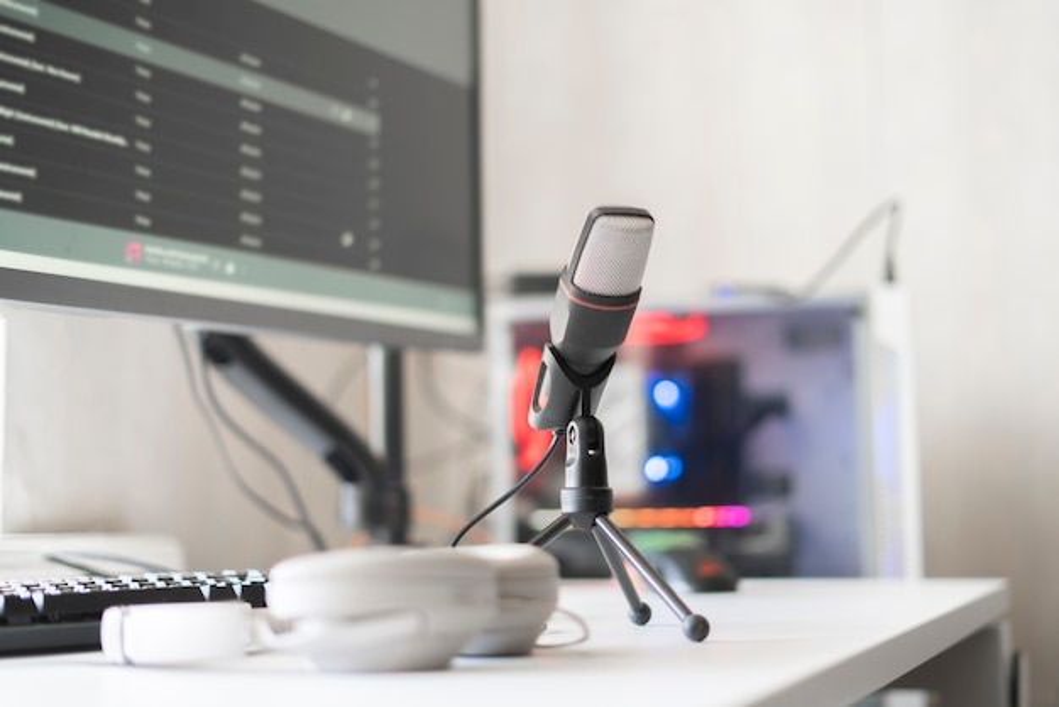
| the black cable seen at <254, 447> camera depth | 169.7 centimeters |
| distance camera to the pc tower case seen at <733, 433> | 174.5 centimeters |
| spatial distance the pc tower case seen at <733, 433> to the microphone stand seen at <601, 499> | 77.6 centimeters |
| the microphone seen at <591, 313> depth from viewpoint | 93.9 centimeters |
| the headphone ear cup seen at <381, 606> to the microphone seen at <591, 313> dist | 21.0 centimeters |
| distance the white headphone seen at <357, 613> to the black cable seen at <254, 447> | 92.0 centimeters |
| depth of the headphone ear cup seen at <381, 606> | 79.2 centimeters |
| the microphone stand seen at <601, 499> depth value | 98.3 centimeters |
